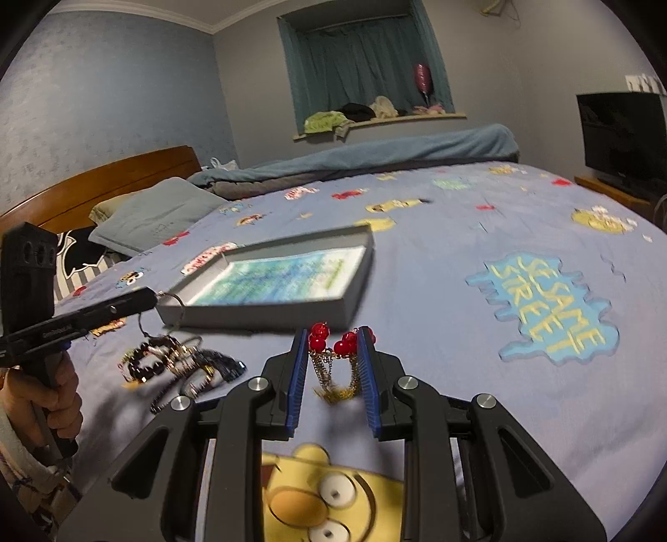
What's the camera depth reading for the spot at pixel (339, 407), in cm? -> 15.6 cm
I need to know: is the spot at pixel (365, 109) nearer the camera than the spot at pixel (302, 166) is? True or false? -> false
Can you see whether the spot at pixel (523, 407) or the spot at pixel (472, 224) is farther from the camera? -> the spot at pixel (472, 224)
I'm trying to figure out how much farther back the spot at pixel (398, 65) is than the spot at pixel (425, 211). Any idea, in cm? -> 159.2 cm
